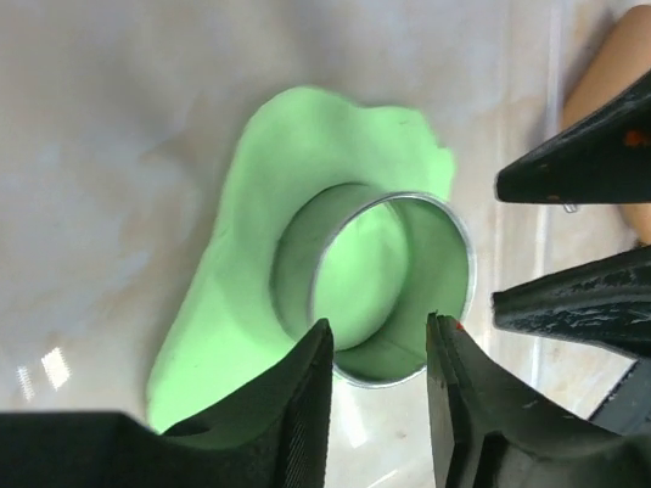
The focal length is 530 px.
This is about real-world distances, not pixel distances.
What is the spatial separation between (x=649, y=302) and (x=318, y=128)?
0.122 meters

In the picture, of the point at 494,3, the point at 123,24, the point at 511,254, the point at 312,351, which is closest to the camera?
the point at 312,351

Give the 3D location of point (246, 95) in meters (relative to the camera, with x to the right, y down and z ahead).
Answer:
(-0.025, -0.047, 0.173)

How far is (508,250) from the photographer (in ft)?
0.879

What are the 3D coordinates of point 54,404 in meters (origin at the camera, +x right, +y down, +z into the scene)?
(-0.079, 0.047, 0.161)

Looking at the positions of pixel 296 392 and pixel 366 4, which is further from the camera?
pixel 366 4

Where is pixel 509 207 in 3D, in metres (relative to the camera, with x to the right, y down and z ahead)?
(0.094, -0.019, 0.261)

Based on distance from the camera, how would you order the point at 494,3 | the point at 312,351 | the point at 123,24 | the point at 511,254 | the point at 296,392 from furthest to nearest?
1. the point at 511,254
2. the point at 494,3
3. the point at 123,24
4. the point at 312,351
5. the point at 296,392

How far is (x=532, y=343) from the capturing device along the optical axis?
303mm

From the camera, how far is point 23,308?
5.97 inches

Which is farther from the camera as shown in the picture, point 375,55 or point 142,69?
point 375,55

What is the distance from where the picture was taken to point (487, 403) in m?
0.082

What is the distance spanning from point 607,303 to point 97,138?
0.139 m

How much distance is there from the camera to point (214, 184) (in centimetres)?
17.3

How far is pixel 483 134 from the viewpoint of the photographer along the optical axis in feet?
0.784

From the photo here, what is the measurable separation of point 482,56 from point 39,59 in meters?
0.168

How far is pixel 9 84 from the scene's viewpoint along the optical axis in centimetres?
13.9

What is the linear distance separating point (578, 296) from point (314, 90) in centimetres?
11.4

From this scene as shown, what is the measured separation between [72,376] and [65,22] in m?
0.098

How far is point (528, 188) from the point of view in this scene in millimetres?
148

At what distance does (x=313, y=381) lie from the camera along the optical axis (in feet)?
0.340

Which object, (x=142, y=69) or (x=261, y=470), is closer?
(x=261, y=470)

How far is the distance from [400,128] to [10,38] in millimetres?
127
